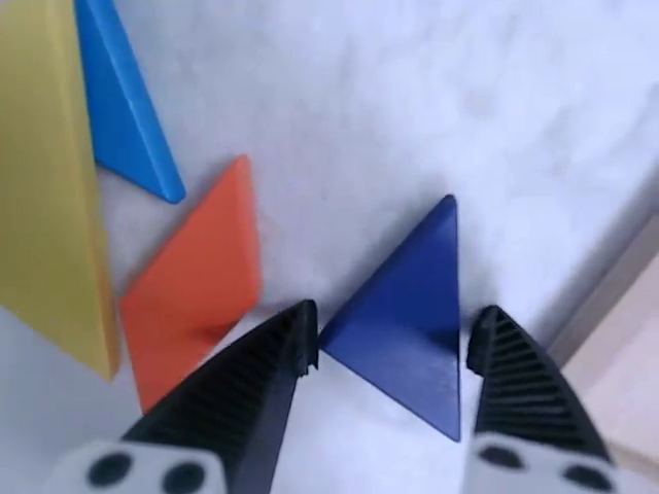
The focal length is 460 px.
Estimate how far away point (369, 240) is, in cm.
11.0
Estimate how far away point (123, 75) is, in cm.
9.1
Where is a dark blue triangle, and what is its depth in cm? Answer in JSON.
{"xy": [406, 309], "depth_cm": 10.8}
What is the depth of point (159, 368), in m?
0.12
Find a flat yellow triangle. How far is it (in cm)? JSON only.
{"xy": [46, 184], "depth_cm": 9.3}
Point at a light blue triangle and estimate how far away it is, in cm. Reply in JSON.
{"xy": [119, 103], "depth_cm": 9.3}
